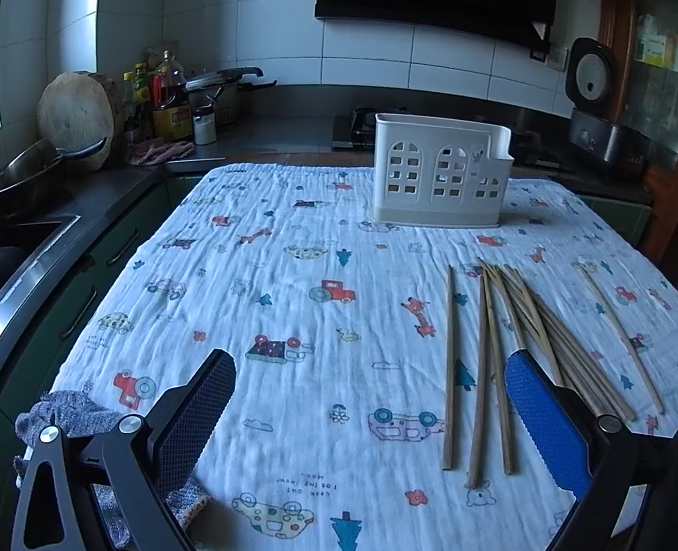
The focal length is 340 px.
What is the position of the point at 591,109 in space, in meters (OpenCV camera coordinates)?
(0.987, -0.656, 0.924)

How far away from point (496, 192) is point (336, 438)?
1.260 ft

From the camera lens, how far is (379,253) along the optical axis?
393 mm

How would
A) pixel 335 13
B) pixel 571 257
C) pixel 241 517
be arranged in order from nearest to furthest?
pixel 241 517, pixel 571 257, pixel 335 13

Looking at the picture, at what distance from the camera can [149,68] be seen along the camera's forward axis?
828mm

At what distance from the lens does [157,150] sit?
730mm

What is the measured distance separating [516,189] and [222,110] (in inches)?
36.34

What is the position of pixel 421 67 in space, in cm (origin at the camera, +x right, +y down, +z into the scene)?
(29.2, -77.7, 105.1)

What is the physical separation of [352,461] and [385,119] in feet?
1.34

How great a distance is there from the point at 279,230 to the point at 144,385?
268 mm

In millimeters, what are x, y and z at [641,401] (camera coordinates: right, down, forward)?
(276, 125, 200)

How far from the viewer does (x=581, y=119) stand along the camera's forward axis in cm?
85.9

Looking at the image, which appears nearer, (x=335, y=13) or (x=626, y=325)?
(x=626, y=325)

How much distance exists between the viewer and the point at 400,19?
896 mm

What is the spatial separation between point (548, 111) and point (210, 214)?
1391 mm

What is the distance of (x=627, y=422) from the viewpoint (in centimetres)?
18.7

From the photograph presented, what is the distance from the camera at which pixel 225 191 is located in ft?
1.79

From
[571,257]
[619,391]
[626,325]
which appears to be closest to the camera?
[619,391]

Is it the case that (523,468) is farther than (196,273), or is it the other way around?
(196,273)

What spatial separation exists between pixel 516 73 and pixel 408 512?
1.44 meters

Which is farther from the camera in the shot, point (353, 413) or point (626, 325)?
point (626, 325)

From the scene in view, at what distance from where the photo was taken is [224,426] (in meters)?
0.22

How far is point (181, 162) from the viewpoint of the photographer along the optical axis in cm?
74.8
